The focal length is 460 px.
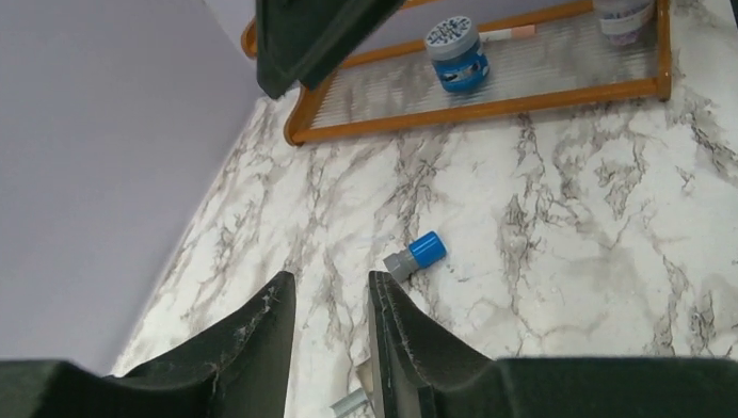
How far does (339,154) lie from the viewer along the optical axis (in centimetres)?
66.8

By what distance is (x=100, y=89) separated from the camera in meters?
0.630

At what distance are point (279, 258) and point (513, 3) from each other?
0.466 metres

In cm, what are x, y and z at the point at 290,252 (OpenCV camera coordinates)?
(-10.0, 5.5, 58.3)

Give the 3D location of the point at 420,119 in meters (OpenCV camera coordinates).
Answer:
(0.066, -0.114, 0.599)

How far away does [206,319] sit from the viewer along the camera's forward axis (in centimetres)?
58.3

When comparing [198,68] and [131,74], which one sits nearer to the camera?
[131,74]

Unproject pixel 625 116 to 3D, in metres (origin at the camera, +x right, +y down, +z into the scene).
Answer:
(0.265, -0.095, 0.485)

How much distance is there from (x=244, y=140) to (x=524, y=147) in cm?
49.8

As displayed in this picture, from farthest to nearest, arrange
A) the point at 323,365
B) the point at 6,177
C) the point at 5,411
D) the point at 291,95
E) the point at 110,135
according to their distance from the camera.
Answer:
the point at 291,95, the point at 110,135, the point at 6,177, the point at 323,365, the point at 5,411

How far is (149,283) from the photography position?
0.672m

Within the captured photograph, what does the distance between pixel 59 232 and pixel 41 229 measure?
0.83 inches

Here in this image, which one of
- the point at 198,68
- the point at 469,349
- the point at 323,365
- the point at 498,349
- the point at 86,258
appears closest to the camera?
the point at 469,349

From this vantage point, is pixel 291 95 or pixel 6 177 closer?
pixel 6 177

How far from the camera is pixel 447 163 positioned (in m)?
0.557

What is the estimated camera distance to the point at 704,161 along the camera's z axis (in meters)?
0.416

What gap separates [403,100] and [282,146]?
0.697ft

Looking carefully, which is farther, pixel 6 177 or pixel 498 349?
pixel 6 177

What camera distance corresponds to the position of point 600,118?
497mm

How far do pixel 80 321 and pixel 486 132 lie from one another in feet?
1.865

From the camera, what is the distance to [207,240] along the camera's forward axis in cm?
68.2

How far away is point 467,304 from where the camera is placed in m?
0.431

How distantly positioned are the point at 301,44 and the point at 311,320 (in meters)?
0.365
